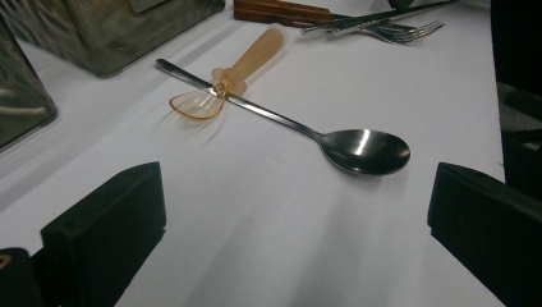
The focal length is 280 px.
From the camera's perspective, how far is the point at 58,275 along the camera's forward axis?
2.12 inches

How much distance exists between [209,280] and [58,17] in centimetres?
17.9

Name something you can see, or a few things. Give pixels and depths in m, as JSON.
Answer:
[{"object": "steel spoon", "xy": [301, 128], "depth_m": 0.181}, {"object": "small amber plastic spoon", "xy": [237, 73], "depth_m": 0.203}]

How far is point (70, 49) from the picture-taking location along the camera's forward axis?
0.607 ft

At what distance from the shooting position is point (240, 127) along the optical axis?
7.07 inches

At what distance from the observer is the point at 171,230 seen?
0.132m

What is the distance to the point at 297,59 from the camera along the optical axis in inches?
9.25

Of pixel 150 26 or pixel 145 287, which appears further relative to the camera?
pixel 150 26

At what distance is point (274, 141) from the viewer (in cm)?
17.5

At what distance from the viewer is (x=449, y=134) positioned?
0.647 feet

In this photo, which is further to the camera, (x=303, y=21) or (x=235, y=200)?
(x=303, y=21)

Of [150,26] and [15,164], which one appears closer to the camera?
[15,164]

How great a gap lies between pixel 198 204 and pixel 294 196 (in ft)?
0.167

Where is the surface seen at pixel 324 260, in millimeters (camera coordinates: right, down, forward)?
(25, 51, 132)

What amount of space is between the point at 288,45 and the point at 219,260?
19.4 cm

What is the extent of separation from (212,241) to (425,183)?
0.128 metres

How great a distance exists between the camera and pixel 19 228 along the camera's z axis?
125 millimetres

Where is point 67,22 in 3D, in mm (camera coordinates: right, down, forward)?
(-124, -80, 167)
